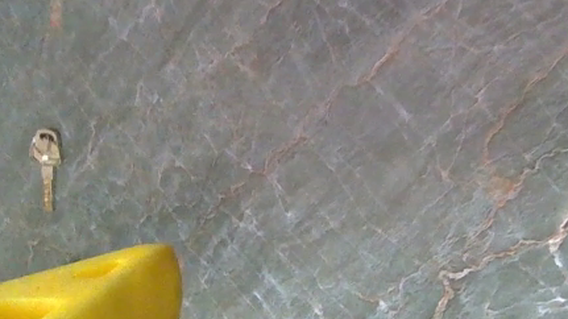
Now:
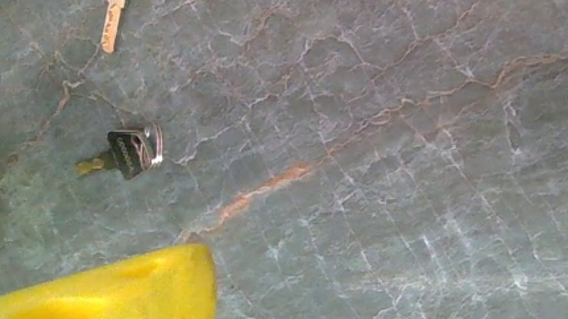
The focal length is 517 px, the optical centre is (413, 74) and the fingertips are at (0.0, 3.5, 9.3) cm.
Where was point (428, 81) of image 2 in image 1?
[229, 178]
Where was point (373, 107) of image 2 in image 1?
[204, 206]
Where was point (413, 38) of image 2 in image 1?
[213, 153]
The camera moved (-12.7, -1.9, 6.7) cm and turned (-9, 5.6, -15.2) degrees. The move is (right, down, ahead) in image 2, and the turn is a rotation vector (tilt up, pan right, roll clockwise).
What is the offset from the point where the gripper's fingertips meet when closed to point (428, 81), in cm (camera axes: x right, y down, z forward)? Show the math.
Match in image 1: (229, 178)
Lens distortion: small
Corrected for the turn = (229, 178) rotated by (9, -5.6, 15.2) degrees = (162, 39)
Shift in x = 162 − 428 = -266 px
Pixels from centre = 162 − 413 = -251 px
Depth = (focal length × move right − pixels from centre × move ahead) / shift = (517 × (-12.7) − (-251) × 6.7) / (-266) = (-6565.9 − (-1681.7)) / (-266) = -4884.2 / (-266) = 18.4 cm
Right of the camera = (x − centre x) × depth / focal length = (428 − 413) × 18.4 / 517 = 0.5 cm
Down from the camera = (y − centre y) × depth / focal length = (81 − 74) × 18.4 / 517 = 0.2 cm
Offset = (right, down, depth) − fingertips = (0.5, 0.2, 18.4) − (0.0, 3.5, 9.3) = (0.5, -3.3, 9.1) cm
Between the fingers? no
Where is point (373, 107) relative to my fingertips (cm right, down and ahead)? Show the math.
Match in image 1: (204, 206)
Lens distortion: small
Corrected for the turn = (204, 206) rotated by (9, -5.6, 15.2) degrees = (130, 60)
Shift in x = 130 − 373 = -243 px
Pixels from centre = 130 − 413 = -283 px
Depth = (focal length × move right − pixels from centre × move ahead) / shift = (517 × (-12.7) − (-283) × 6.7) / (-243) = (-6565.9 − (-1896.1)) / (-243) = -4669.8 / (-243) = 19.2 cm
Right of the camera = (x − centre x) × depth / focal length = (373 − 413) × 19.2 / 517 = -1.5 cm
Down from the camera = (y − centre y) × depth / focal length = (107 − 74) × 19.2 / 517 = 1.2 cm
Offset = (right, down, depth) − fingertips = (-1.5, 1.2, 19.2) − (0.0, 3.5, 9.3) = (-1.5, -2.3, 9.9) cm
Between the fingers? no
